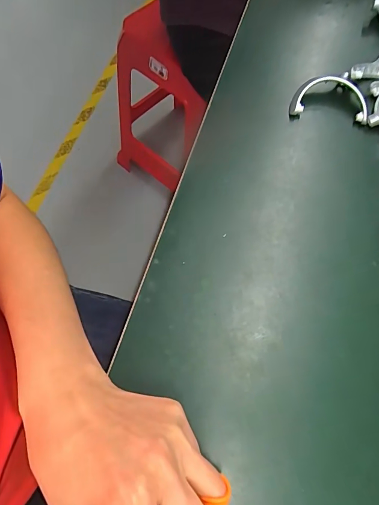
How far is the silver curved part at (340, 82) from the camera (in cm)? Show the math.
Edges: (290, 103), (368, 112)
Physical size: about 7.7 cm
Size in pixels = sqrt((368 - 290)^2 + (112 - 103)^2) = 79 px
Focal length: about 350 px
Distance from the camera = focal length * physical size / size in pixels = 350 * 7.7 / 79 = 34.1 cm
